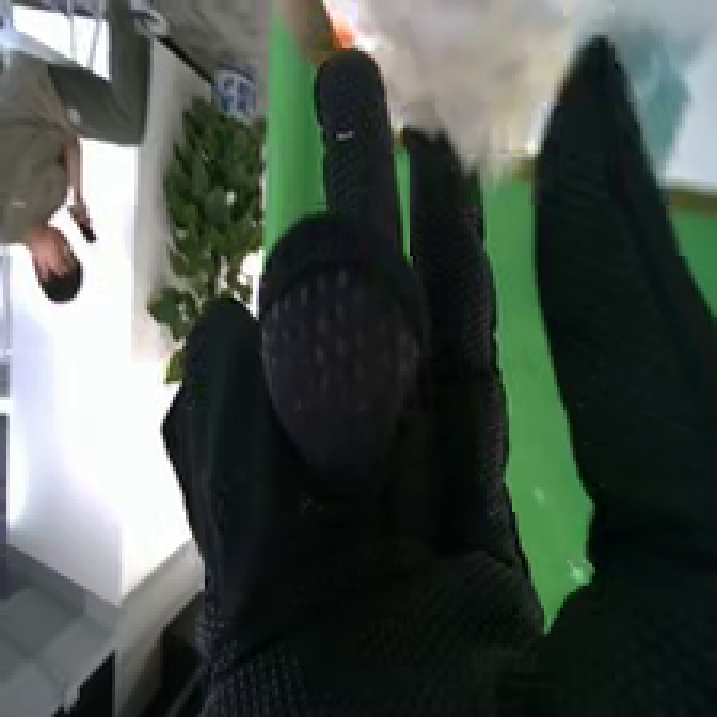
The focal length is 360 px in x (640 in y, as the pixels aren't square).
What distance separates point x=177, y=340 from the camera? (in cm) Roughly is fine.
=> 272
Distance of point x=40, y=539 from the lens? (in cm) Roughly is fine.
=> 259
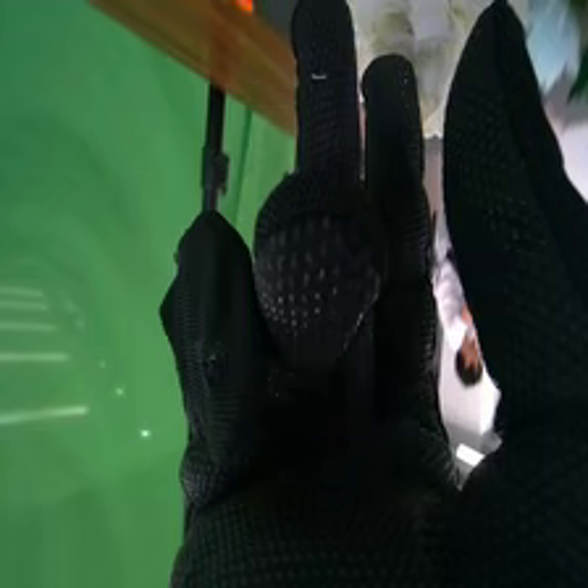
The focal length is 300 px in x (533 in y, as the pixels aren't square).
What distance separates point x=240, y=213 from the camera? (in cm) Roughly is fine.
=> 130
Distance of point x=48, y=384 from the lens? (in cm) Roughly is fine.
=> 88
